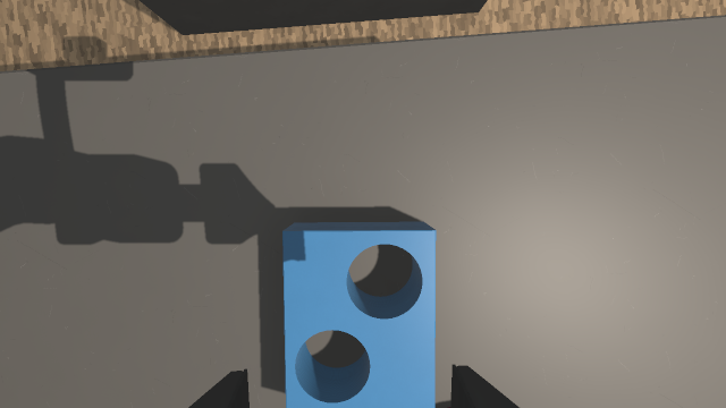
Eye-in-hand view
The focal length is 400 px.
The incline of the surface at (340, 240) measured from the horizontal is 0°.
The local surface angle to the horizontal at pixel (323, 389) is 90°.
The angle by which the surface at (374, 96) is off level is 0°.
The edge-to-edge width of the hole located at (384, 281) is 4.6 cm.
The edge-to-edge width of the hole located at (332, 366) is 4.6 cm.
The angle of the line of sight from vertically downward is 4°.
